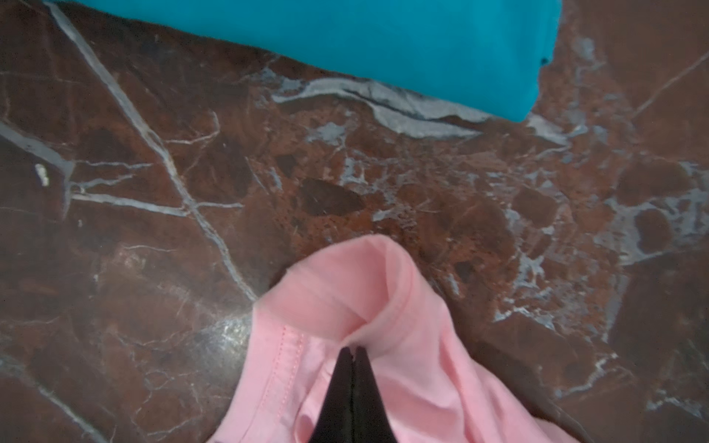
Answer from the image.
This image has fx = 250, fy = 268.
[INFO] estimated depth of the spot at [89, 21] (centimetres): 10
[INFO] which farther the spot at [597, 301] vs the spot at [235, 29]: spot at [597, 301]
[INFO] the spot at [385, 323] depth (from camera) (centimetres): 10
